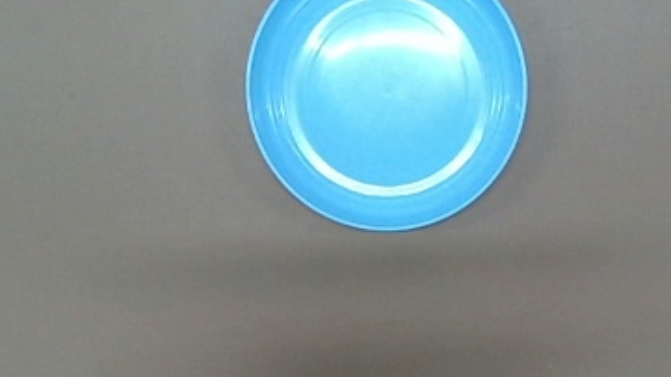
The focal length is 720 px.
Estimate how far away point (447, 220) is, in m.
0.548
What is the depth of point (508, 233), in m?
0.550
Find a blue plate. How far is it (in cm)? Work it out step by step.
Location: (385, 60)
Edge pixels: (248, 87), (526, 87)
Span in pixels = 526 - 248 = 278 px
Physical span ≈ 19.6 cm
Distance from the camera = focal length × physical span / span in pixels = 720 × 19.6 / 278 = 50.8 cm
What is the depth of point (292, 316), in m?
0.566
